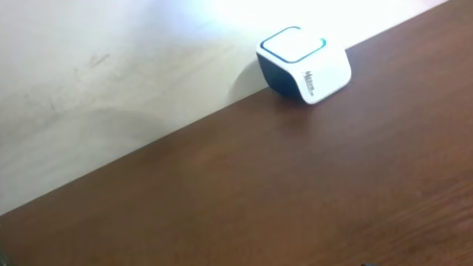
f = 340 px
(1) Can you estimate how wide the small rounded scanner at x=303, y=63 actually is? Tell me briefly.
Solution: For the small rounded scanner at x=303, y=63, the width is 4.5 inches.
(2) Give me the range from the camera to the small rounded scanner at x=303, y=63. Tell me briefly.
Solution: The estimated depth of the small rounded scanner at x=303, y=63 from the camera is 18.6 inches.
